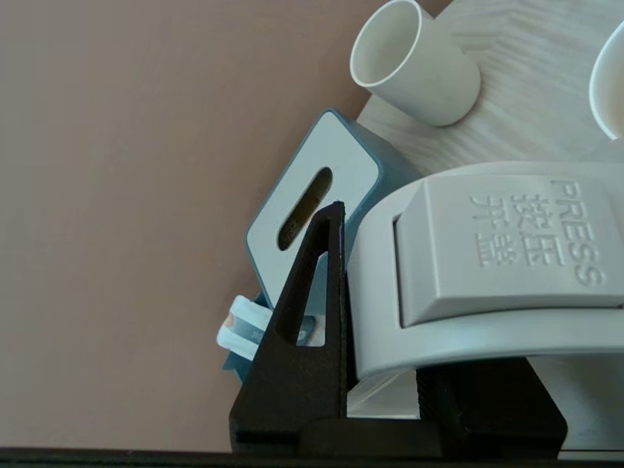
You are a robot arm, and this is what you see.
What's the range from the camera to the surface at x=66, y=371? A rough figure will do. 48 cm or so.
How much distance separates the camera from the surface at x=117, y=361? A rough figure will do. Roughly 51 cm from the viewpoint.
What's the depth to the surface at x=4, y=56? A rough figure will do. 32 cm.
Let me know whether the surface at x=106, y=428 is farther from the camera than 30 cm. yes
